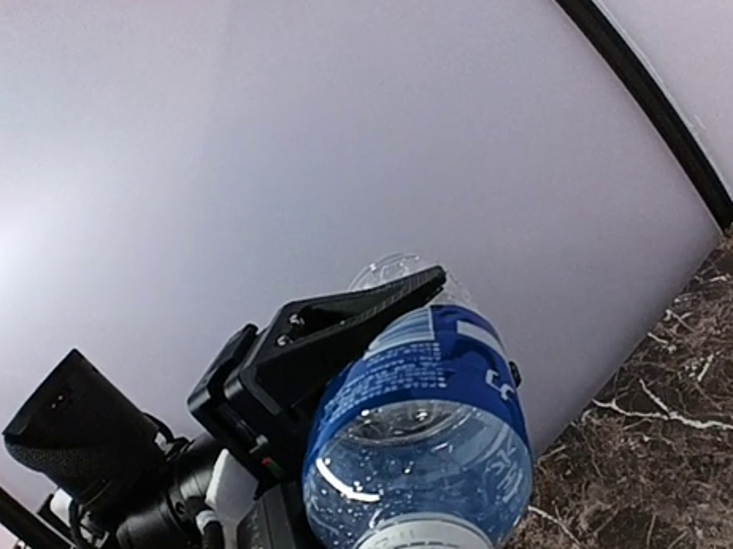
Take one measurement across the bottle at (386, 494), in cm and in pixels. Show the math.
Physical span ~ 5.9 cm
Opposite edges: (308, 514), (530, 458)
Span in pixels = sqrt((530 - 308)**2 + (514 - 458)**2) = 229 px
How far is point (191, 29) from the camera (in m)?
0.536
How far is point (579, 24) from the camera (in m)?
0.626
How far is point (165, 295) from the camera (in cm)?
58.7
